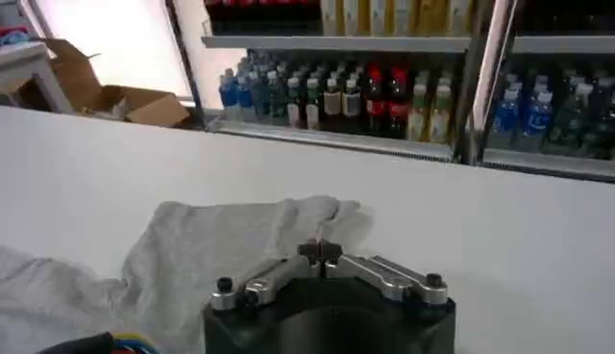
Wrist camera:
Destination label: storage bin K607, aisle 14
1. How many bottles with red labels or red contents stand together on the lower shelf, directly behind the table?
There are two such bottles.
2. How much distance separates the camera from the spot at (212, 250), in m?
0.233 m
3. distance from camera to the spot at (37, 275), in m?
0.232 m
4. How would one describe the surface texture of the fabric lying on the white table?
Soft and wrinkled
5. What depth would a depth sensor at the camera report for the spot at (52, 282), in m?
0.225 m
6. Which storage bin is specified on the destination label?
The specified storage bin is K607.
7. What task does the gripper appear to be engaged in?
It appears to be handling or arranging a piece of fabric on a table.
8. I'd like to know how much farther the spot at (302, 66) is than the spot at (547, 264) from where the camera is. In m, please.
1.021 m
